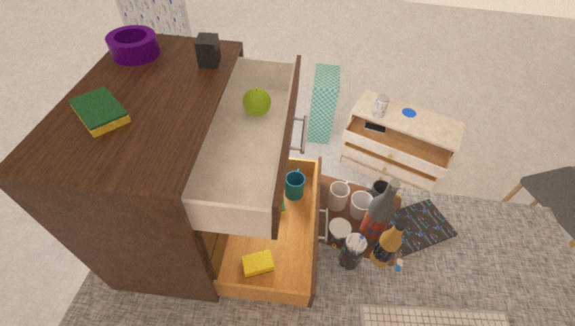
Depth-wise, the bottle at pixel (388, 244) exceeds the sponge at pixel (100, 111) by 0.298 metres.
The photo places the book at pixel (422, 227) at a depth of 1.085 metres.
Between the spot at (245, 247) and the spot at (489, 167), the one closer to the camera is the spot at (245, 247).
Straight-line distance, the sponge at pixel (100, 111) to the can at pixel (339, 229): 0.771 metres.
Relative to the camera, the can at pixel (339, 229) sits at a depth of 1.039 metres.
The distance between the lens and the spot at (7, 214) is 2.011 metres.
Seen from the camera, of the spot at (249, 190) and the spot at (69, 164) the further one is the spot at (249, 190).
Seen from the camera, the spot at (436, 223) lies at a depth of 1.099 metres.
